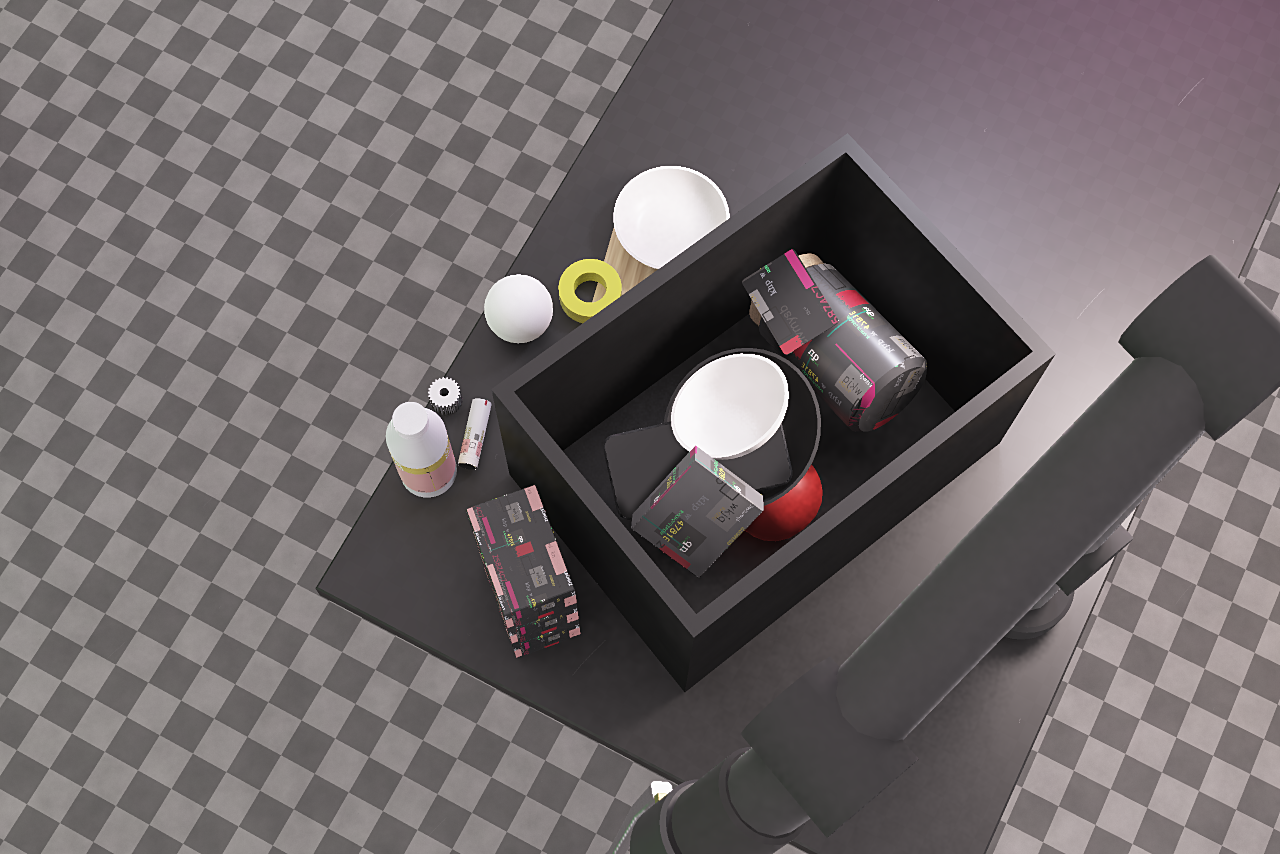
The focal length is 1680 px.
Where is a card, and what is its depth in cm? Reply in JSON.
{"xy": [790, 302], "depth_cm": 144.5}
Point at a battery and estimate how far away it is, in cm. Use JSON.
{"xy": [474, 434], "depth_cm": 155.8}
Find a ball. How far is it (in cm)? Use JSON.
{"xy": [518, 308], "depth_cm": 155.4}
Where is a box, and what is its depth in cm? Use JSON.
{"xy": [697, 512], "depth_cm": 136.6}
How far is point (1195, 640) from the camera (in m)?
2.385
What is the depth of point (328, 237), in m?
2.593
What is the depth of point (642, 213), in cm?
165.1
